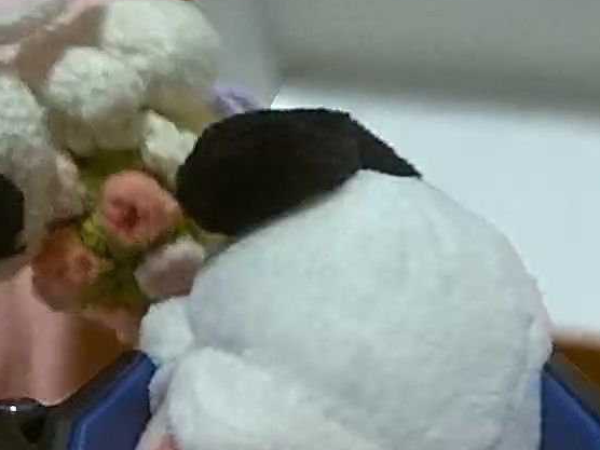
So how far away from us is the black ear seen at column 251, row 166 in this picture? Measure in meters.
0.128 m.
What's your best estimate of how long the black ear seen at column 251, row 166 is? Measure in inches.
1.3 in.
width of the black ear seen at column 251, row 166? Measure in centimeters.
1.6 cm.
